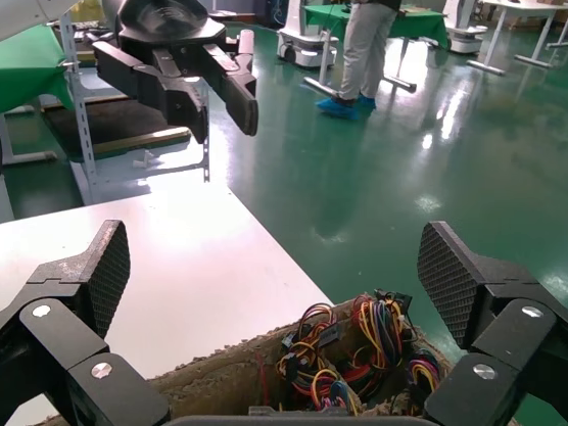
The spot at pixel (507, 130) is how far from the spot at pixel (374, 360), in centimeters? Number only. 309.3
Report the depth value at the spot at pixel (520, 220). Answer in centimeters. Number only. 221.7
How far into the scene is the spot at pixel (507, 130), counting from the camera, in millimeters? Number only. 3097
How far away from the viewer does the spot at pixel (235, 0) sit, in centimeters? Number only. 477.8
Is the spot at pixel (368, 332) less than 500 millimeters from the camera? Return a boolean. true
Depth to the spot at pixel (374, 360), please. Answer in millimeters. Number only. 427
